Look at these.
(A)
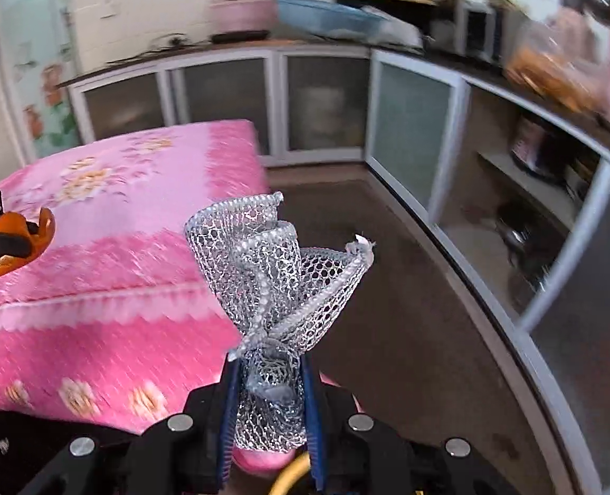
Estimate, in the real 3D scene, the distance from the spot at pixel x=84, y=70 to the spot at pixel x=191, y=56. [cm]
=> It comes to 90.6 cm.
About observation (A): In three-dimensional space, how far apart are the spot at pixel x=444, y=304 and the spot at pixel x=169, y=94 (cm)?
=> About 138.2 cm apart.
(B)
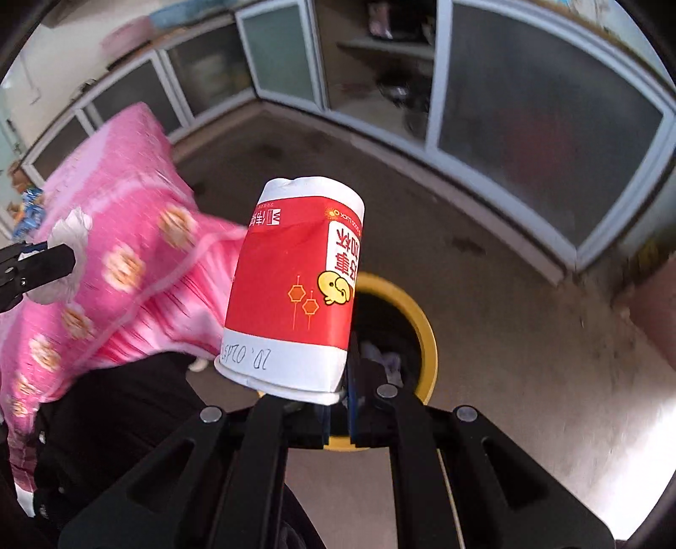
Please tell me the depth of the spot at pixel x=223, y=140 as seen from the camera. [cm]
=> Around 124.1 cm.
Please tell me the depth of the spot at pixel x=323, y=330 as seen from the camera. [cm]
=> Roughly 9.2 cm from the viewpoint.
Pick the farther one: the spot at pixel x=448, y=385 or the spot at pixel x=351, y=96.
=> The farther one is the spot at pixel x=351, y=96.
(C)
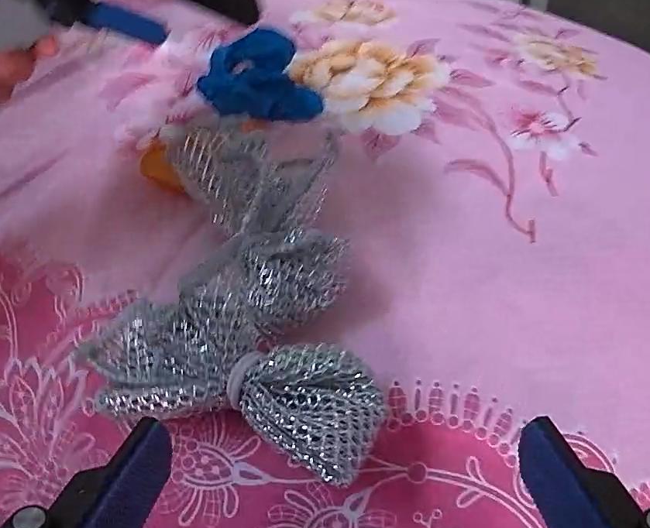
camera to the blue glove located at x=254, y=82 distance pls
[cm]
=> I'd estimate 28.2 cm.
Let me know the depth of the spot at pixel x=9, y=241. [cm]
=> 22.2 cm or so.
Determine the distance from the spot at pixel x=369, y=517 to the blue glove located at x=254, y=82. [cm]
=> 25.0 cm
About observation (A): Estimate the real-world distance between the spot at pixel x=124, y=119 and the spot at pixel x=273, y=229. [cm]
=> Looks like 148.0 cm.
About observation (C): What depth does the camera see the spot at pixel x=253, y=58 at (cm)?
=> Somewhere near 28.4 cm.
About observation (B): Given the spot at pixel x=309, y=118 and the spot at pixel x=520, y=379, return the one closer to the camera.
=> the spot at pixel x=520, y=379
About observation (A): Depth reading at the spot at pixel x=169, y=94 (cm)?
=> About 120.9 cm from the camera.
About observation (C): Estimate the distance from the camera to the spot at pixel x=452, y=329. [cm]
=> Somewhere near 18.8 cm.
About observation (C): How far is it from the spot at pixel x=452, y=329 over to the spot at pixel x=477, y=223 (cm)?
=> Best guess: 6.8 cm.
